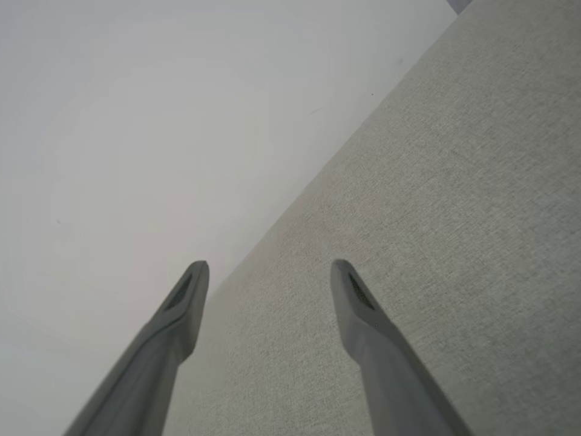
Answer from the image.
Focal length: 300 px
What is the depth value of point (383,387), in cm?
7.2 centimetres
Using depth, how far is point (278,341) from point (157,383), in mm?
236 millimetres
